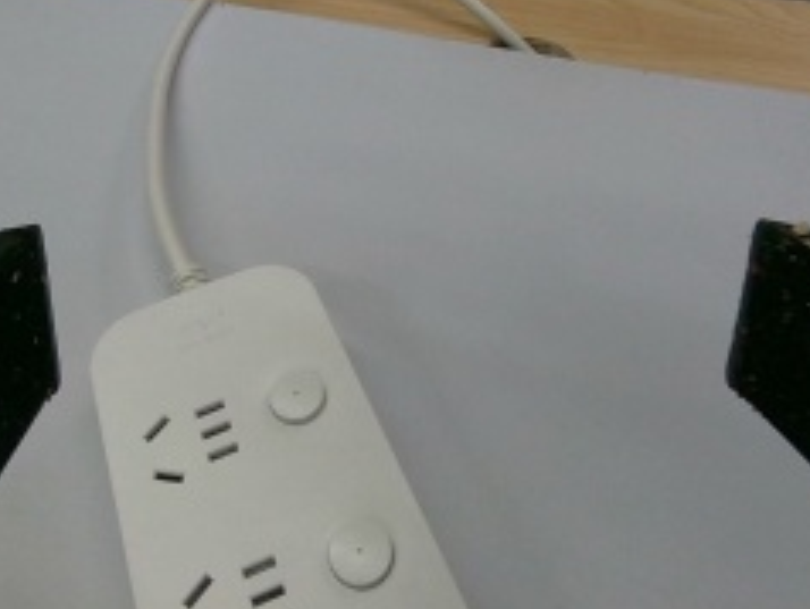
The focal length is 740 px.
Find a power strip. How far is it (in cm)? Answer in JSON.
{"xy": [273, 522], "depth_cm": 17.2}
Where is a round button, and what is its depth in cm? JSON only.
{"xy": [362, 549], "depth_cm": 16.5}
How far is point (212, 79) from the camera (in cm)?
34.0
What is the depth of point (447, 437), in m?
0.21
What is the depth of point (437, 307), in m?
0.24
